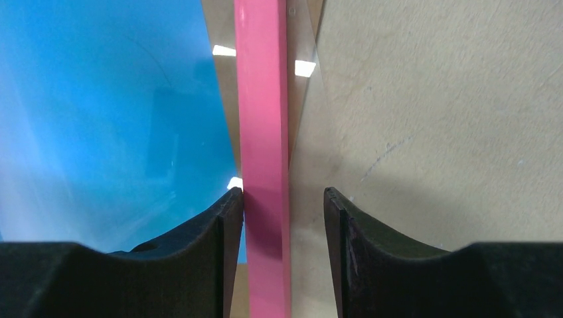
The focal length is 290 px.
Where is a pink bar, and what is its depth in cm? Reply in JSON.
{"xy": [259, 13], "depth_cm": 12.7}
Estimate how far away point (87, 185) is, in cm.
19.1
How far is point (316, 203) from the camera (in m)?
0.165
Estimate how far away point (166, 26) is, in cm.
15.8
